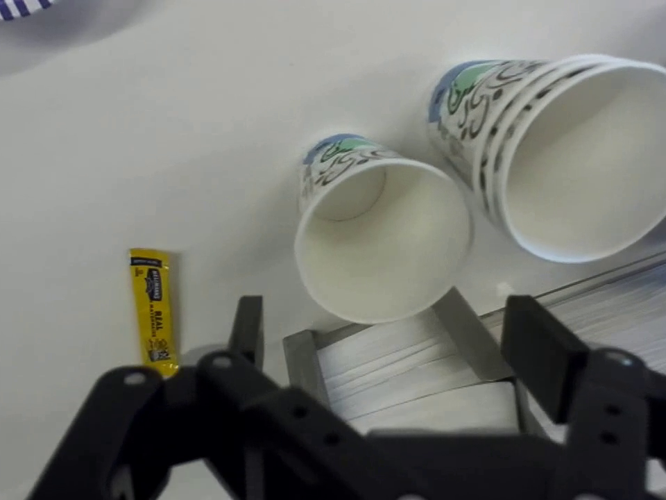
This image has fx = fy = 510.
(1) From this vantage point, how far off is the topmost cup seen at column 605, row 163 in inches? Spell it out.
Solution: Ten inches.
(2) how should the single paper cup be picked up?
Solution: grip it gently by the sides so it doesn't get crushed.
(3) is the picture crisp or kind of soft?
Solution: kind of soft
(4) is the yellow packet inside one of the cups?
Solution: no, it's lying on the white surface.
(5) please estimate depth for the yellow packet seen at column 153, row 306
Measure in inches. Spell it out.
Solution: Fourteen inches.
